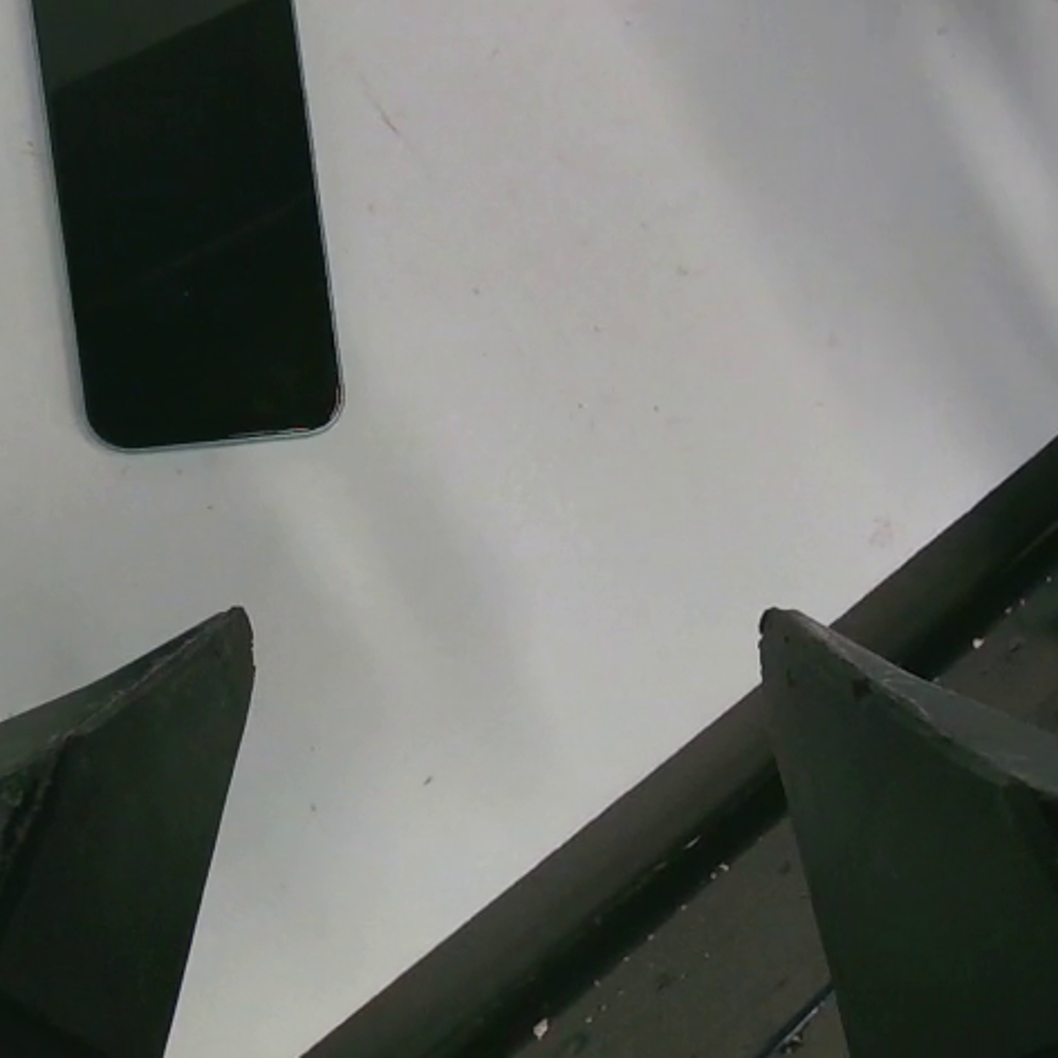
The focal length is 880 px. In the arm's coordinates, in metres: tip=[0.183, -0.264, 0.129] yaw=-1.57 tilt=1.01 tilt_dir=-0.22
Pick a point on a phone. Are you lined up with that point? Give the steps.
Phone: pixel (180, 144)
Where the gripper would land, going straight down: (379, 610)
Gap right in the picture ≈ -0.058 m
Gap up in the picture ≈ 0.132 m
Picture right, in the arm's axes = (cos(yaw), sin(yaw)) = (cos(-1.57), sin(-1.57)) = (0.001, -1.000)
Picture up, in the arm's axes = (-sin(yaw), cos(yaw)) = (1.000, 0.001)
Move = gap right × picture right + gap up × picture up = -0.058 × (0.001, -1.000) + 0.132 × (1.000, 0.001) = (0.132, 0.058) m
Goal = tip + move = (0.183, -0.264) + (0.132, 0.058) = (0.315, -0.206) m
Distance to move = √(0.132² + 0.058²) = 0.144 m
Lined up (within 0.02 m)? 0.144 ≥ 0.02, so no
